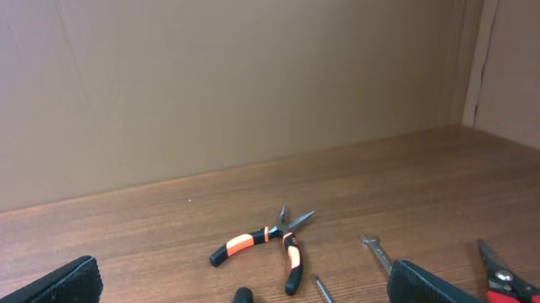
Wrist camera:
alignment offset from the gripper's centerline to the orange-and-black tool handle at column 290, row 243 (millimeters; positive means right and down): 56, 173
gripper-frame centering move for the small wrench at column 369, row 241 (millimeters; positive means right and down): 156, 170
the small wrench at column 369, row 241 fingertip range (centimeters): 32.2
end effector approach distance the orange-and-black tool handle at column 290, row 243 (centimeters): 22.3
